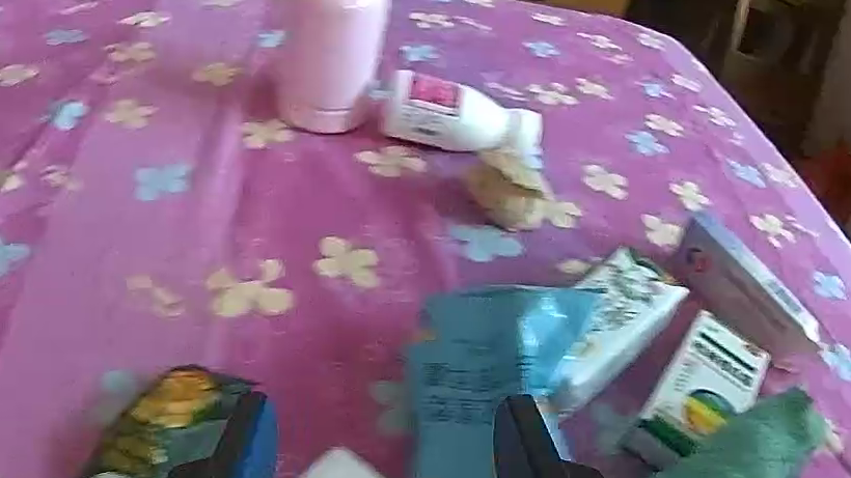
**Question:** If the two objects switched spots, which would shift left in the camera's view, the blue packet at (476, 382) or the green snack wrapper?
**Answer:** the blue packet

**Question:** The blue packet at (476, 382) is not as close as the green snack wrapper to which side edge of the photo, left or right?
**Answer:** left

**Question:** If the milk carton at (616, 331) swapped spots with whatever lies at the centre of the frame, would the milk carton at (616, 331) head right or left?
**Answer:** left

